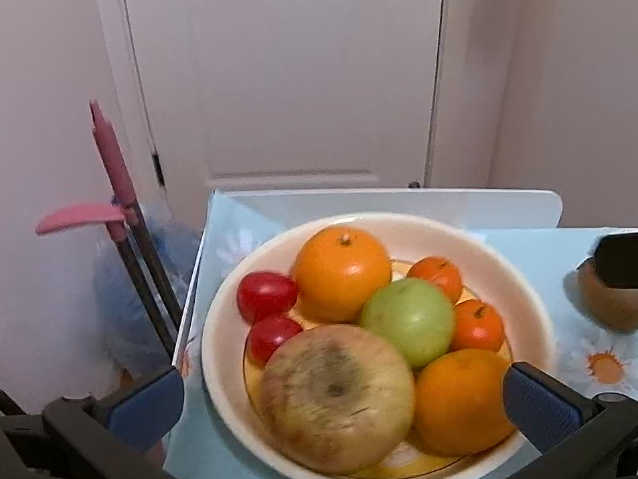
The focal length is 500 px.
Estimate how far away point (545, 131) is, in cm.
101.1
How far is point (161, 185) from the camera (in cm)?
138.4
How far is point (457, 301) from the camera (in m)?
0.313
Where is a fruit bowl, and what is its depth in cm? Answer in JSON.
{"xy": [391, 228], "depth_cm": 34.6}
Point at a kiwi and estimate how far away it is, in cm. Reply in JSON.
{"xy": [618, 309], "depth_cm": 30.3}
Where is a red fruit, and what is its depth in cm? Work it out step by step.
Pixel: (266, 294)
Endpoints: (236, 302), (296, 284)
Span in the image = √((296 − 236)² + (302 − 284)²) = 63 px
Actual span ≈ 3.7 cm
Depth = focal length × actual span / span in the image = 500 × 3.7 / 63 = 29.4 cm
